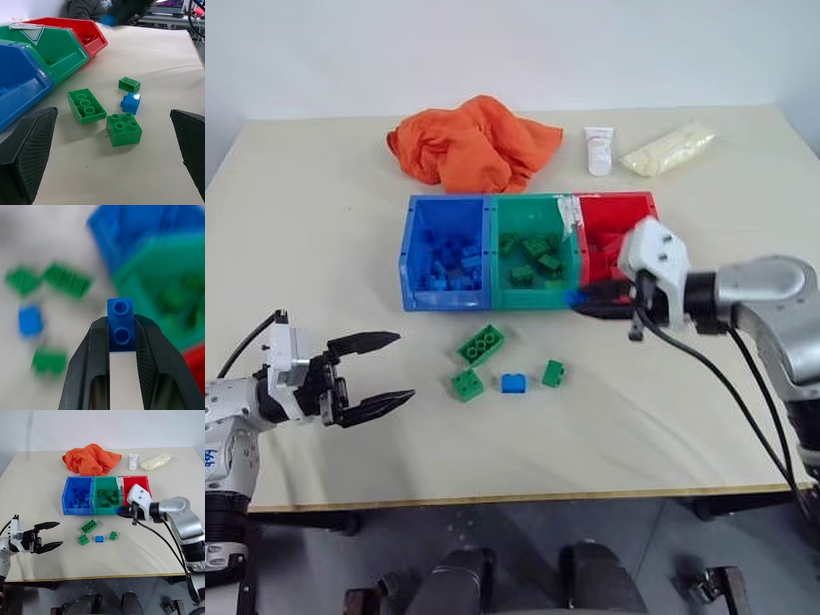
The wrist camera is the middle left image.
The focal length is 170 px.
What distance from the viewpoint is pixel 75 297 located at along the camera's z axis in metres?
0.231

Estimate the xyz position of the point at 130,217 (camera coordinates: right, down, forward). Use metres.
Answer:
(0.047, -0.151, 0.278)

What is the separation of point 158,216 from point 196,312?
0.609 ft

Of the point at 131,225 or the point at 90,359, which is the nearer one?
the point at 90,359

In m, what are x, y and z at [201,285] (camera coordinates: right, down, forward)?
(0.150, -0.033, 0.244)

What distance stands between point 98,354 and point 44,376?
0.140 meters

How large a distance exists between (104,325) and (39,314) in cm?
14.7

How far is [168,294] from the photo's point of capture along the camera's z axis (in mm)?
231

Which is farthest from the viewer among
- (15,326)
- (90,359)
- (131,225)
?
(131,225)

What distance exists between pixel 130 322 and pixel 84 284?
5.69 inches

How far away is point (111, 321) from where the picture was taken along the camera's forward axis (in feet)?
0.307

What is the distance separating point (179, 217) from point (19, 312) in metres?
0.304

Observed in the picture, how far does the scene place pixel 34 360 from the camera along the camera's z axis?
17.4 centimetres

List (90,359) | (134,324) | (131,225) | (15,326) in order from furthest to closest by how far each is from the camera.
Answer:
(131,225) → (15,326) → (134,324) → (90,359)

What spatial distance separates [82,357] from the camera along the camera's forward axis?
2.57 inches

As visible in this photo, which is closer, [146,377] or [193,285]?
[146,377]

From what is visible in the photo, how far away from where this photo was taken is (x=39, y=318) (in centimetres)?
21.1

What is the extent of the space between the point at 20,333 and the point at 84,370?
17.0 cm

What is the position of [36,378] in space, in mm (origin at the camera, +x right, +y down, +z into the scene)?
(-68, 74, 179)

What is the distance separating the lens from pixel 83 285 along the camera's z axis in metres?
0.224

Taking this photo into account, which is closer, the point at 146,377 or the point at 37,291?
the point at 146,377

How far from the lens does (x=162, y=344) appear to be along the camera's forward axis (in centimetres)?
6.6

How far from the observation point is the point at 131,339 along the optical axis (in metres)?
0.089
